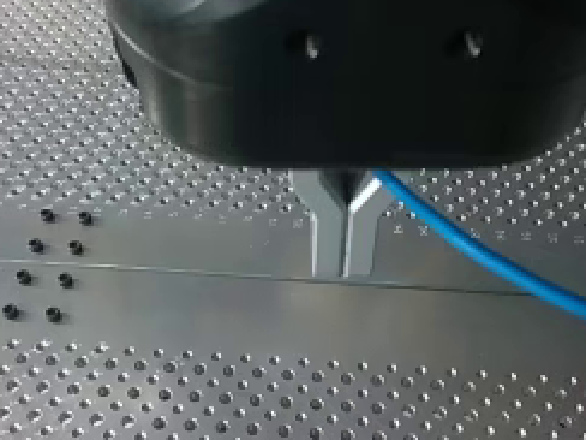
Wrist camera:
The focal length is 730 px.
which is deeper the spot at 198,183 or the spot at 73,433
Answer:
spot at 198,183
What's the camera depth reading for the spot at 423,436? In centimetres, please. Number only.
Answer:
46.5
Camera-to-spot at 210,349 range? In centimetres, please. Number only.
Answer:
50.1
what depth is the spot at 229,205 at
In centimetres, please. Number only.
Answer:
58.8
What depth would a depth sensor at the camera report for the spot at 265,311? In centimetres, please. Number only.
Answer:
52.3
